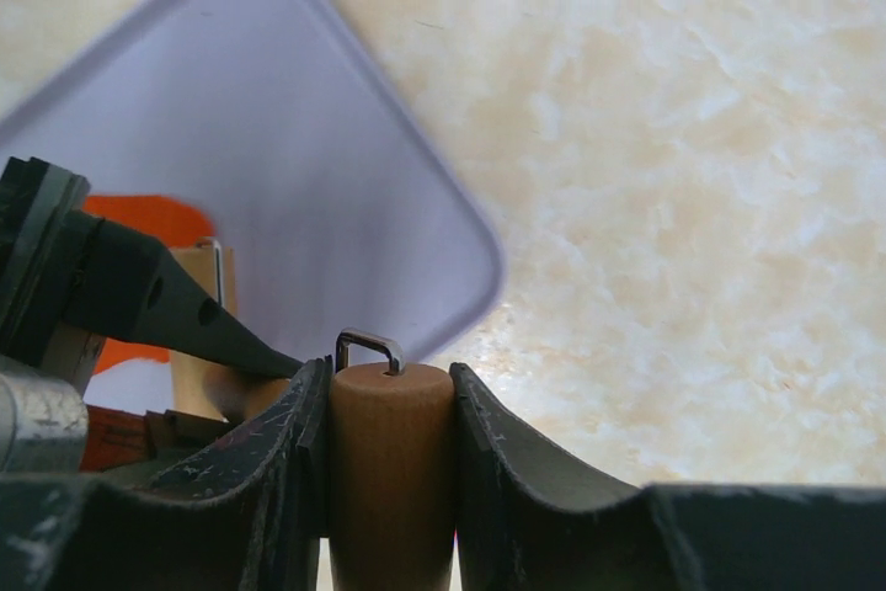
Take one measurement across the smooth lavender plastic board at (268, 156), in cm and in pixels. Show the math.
True span ≈ 24.0 cm
Edges: (83, 55), (499, 283)
Span in pixels = √((499 − 83)² + (283 − 55)²) = 474 px
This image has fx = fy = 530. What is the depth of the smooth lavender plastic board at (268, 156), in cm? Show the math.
Distance from the camera = focal length × true span / span in pixels = 530 × 24.0 / 474 = 26.8 cm
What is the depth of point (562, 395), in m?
0.286
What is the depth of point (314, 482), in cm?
10.4
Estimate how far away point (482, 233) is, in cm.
27.4
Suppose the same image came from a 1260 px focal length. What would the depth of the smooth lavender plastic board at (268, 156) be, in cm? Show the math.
Distance from the camera = focal length × true span / span in pixels = 1260 × 24.0 / 474 = 63.8 cm
